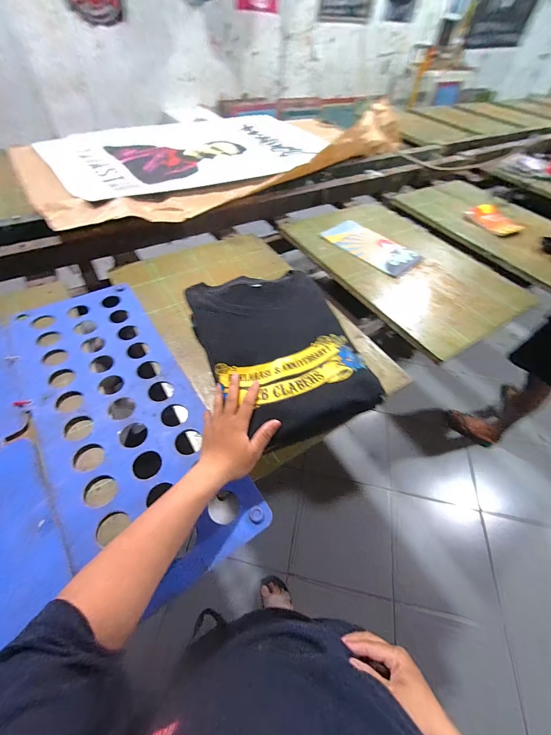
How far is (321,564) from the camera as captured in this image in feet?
4.235

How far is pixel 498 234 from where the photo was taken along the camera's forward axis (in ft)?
3.039

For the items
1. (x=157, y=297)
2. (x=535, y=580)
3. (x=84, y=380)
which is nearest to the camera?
(x=84, y=380)

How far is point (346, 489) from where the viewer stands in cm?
133.6

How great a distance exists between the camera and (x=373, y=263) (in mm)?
751

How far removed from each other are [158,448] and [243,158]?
3.692 feet

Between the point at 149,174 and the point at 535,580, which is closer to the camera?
the point at 149,174

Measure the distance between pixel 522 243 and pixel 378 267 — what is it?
0.547 metres

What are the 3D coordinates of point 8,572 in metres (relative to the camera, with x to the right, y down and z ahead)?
(-0.306, 0.235, 0.332)

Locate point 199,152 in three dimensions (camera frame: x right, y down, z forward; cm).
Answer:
(-29.2, -82.8, 111.2)

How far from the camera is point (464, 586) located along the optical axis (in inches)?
43.06

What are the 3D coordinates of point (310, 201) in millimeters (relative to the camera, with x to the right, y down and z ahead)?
(119, -573, 996)

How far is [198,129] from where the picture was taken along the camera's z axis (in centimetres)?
130.8

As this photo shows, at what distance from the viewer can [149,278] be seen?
66.5 centimetres

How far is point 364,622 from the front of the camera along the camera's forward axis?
1.121 meters

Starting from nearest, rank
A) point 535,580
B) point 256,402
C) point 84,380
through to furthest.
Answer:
point 256,402, point 84,380, point 535,580

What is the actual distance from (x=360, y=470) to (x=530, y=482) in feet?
2.454

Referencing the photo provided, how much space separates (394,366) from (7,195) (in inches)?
48.17

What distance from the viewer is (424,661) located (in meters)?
0.993

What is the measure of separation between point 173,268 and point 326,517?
1.237m

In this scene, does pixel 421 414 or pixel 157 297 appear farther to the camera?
pixel 421 414

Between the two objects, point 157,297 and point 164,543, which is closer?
point 164,543

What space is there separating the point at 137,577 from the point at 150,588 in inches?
0.86
